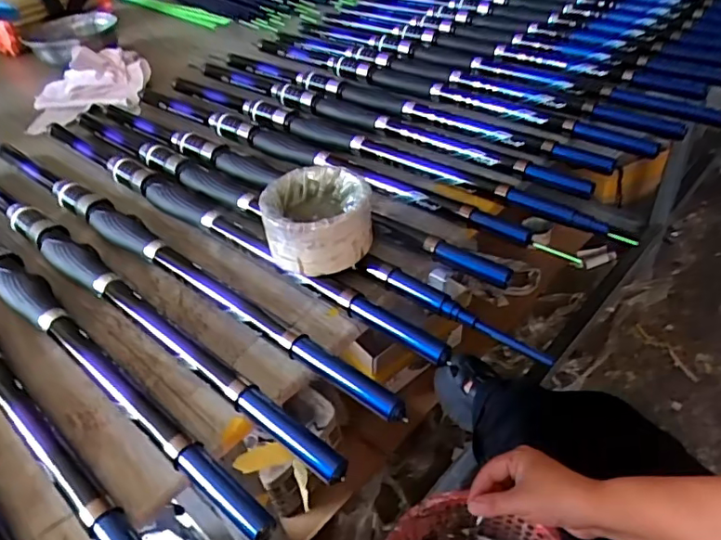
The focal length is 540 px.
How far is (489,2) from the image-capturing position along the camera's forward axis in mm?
865

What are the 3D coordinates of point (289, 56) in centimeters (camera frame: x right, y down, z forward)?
(-10.5, -31.6, 79.7)

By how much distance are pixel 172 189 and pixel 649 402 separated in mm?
1151

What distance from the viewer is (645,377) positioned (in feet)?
4.15

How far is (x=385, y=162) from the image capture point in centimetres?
55.2

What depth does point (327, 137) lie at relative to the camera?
58.3 centimetres

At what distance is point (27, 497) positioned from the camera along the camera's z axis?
1.044 feet

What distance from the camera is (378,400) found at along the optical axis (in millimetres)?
326

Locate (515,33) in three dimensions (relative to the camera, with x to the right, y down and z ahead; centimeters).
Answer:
(21.5, -32.9, 75.1)

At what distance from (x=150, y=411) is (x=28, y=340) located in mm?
149

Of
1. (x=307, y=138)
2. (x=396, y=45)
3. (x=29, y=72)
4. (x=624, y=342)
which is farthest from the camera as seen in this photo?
(x=624, y=342)

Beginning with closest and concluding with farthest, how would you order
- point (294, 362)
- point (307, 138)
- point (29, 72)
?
point (294, 362) → point (307, 138) → point (29, 72)

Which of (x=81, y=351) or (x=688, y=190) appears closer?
(x=81, y=351)

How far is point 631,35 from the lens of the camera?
721 mm

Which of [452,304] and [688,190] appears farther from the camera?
[688,190]

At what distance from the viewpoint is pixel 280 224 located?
0.38 meters

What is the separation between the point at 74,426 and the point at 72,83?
2.006 ft

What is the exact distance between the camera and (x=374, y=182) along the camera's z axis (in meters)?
0.51

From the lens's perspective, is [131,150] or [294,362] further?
[131,150]

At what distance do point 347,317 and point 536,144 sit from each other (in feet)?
0.91

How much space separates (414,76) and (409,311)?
38.5cm

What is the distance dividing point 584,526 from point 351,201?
336 millimetres

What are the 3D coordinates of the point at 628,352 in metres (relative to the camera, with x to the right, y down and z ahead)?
(0.658, 0.202, 1.326)
